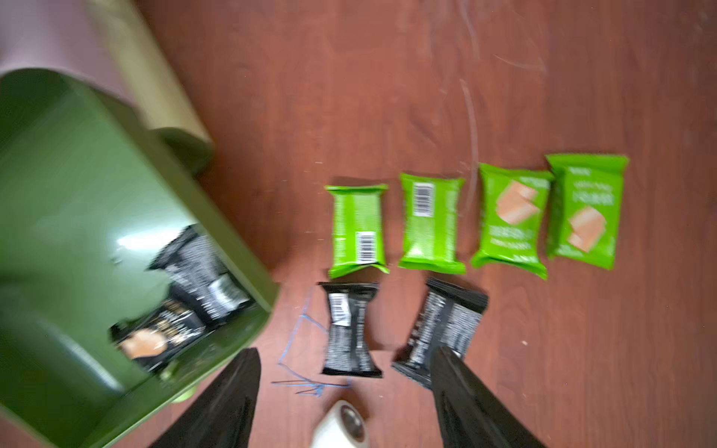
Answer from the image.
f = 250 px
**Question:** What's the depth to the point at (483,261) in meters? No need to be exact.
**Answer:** 0.20 meters.

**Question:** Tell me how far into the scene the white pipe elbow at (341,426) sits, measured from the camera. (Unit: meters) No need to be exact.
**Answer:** 0.20 meters.

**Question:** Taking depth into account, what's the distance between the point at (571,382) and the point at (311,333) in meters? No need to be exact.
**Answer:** 0.22 meters.

